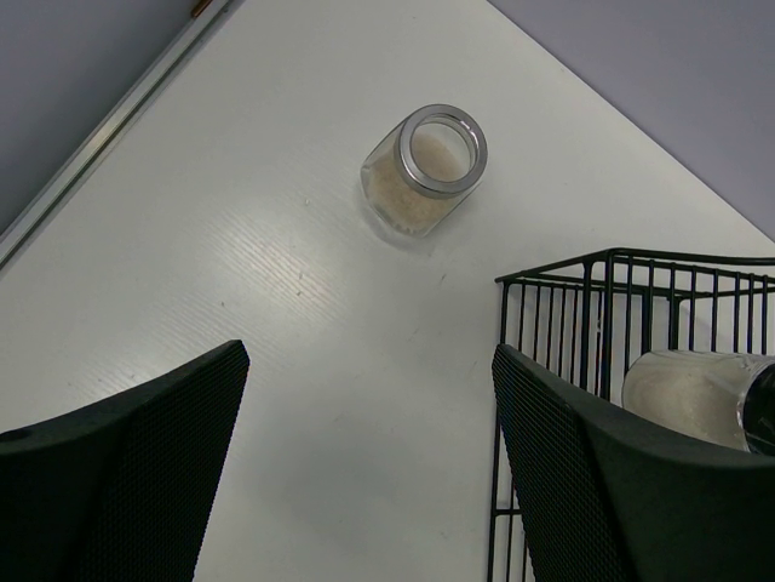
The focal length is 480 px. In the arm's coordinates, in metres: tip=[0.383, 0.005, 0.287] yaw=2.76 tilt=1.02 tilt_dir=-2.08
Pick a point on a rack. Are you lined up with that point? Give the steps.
Rack: at (671, 303)
Going straight down, the gripper lands at: (317, 351)
Gap right in the image ≈ 0.328 m
Gap up in the image ≈ 0.048 m
Image right, in the arm's axes = (cos(yaw), sin(yaw)) = (cos(2.76), sin(2.76)) = (-0.928, 0.372)
Image up, in the arm's axes = (-sin(yaw), cos(yaw)) = (-0.372, -0.928)
Move = gap right * image right + gap up * image up = 0.328 * (-0.928, 0.372) + 0.048 * (-0.372, -0.928) = (-0.322, 0.077) m
Target = tip + move = (0.383, 0.005) + (-0.322, 0.077) = (0.061, 0.082) m
Distance to move = sqrt((-0.322)^2 + 0.077^2) = 0.331 m
Lined up (within 0.02 m)? 0.331 >= 0.02, so no
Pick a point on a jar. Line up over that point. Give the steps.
Jar: at (429, 163)
Going straight down, the gripper lands at: (317, 351)
Gap right in the image ≈ 0.071 m
Gap up in the image ≈ 0.136 m
Image right, in the arm's axes = (cos(yaw), sin(yaw)) = (cos(2.76), sin(2.76)) = (-0.928, 0.372)
Image up, in the arm's axes = (-sin(yaw), cos(yaw)) = (-0.372, -0.928)
Move = gap right * image right + gap up * image up = 0.071 * (-0.928, 0.372) + 0.136 * (-0.372, -0.928) = (-0.116, -0.100) m
Target = tip + move = (0.383, 0.005) + (-0.116, -0.100) = (0.267, -0.095) m
Distance to move = sqrt((-0.116)^2 + (-0.100)^2) = 0.153 m
Lined up already (within 0.02 m)? 0.153 >= 0.02, so no
